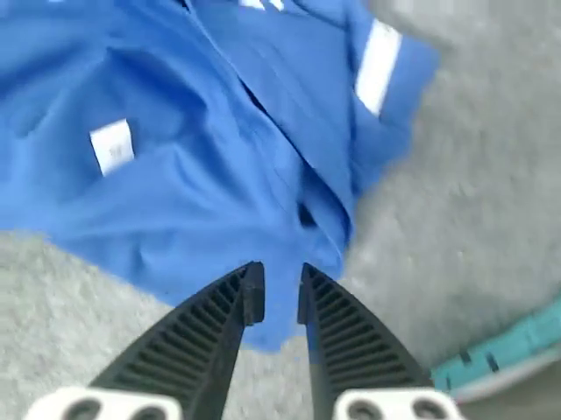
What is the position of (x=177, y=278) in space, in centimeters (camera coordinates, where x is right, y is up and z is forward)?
(-5.5, -3.4, 19.4)

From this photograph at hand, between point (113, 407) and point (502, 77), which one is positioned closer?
point (113, 407)

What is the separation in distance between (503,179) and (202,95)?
0.15 meters

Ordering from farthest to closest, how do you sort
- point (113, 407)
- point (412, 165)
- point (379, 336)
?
point (412, 165) → point (379, 336) → point (113, 407)

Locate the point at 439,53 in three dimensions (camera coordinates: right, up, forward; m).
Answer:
(0.068, 0.072, 0.181)

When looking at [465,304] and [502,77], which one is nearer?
[502,77]

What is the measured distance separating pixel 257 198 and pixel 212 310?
0.07 meters

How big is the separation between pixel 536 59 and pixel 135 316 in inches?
9.18

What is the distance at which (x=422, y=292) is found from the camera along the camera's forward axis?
208 millimetres

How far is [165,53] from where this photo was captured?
16.9cm

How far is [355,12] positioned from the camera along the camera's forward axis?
0.548ft

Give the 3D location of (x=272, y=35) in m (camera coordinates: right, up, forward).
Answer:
(-0.007, 0.071, 0.161)

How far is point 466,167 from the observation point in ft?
0.64

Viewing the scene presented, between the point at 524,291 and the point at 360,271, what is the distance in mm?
89

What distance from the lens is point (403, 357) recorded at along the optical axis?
0.09 metres

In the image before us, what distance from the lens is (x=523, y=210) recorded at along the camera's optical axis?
0.20 metres

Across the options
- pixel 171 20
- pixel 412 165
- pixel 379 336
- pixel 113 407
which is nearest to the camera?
pixel 113 407

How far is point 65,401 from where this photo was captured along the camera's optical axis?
7.1 centimetres

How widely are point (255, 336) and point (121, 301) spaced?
0.07m

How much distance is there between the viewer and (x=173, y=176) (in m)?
0.17

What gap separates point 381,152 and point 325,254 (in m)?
0.05

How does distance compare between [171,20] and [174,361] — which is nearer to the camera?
[174,361]

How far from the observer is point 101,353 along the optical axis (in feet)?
0.69
